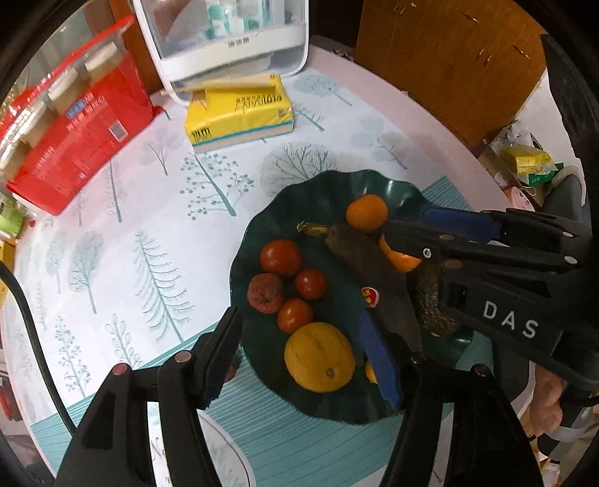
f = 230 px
- what is distance of the spot at (319, 255) to the camera
A rough figure will do. Say it as you would aloud.
- Twenty-two centimetres.
- How far off is the spot at (136, 164) from whoever took this picture? A rough figure will do. Say it as you would aloud.
- Twenty-seven centimetres.
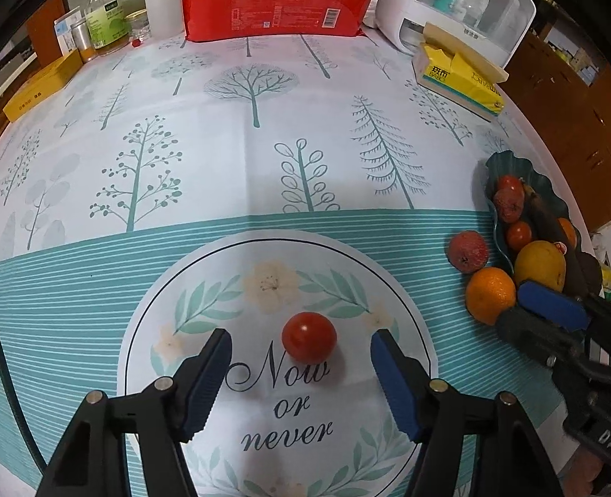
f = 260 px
- what is distance of the spot at (309, 476) to the camera
A rough figure will do. Say it as you would aloud.
- Ten centimetres.
- How far off is the spot at (158, 151) from whoever took this picture? A rough figure will do. Say it as you would aloud.
- Seventeen centimetres.
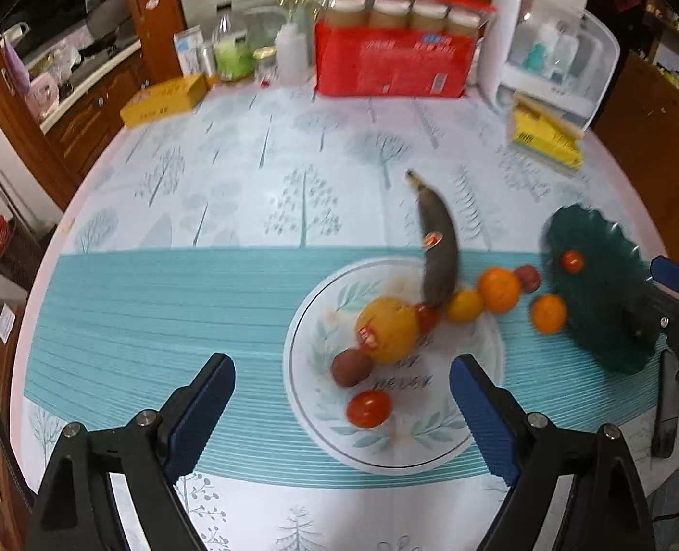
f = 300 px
- what is distance of the spot at (220, 194) to the camera
A rough figure will do. Say it as you would aloud.
- Thirty-four centimetres.
- How far off is the spot at (422, 104) from whoever took this picture? A rough figure will do. Say it as you would aloud.
- Forty-five centimetres.
